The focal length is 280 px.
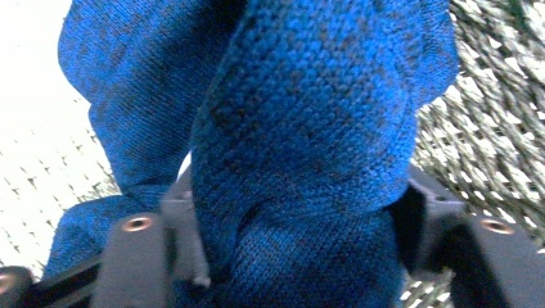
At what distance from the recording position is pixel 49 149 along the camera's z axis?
0.166 m

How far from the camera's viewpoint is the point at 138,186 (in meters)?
0.105

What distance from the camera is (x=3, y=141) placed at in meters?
0.165

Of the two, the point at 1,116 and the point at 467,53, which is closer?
the point at 467,53

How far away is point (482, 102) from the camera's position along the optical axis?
110 mm

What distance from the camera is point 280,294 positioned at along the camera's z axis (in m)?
0.070

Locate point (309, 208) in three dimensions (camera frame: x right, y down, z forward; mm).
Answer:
(9, 13, 69)

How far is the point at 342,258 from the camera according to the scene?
2.78 inches

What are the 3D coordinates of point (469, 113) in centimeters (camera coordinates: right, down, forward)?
(8.5, -1.8, 11.9)

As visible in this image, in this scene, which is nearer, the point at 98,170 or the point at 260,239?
the point at 260,239

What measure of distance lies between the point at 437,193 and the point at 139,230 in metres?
0.076

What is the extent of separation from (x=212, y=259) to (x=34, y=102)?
17.3 cm

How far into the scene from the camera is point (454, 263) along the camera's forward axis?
0.219 feet

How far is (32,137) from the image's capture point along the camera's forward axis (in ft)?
0.545

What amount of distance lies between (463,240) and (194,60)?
8.6cm

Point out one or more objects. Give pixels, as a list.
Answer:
- blue knitted cloth [309, 127]

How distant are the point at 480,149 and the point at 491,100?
0.031 meters

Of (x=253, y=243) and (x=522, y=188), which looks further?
(x=522, y=188)
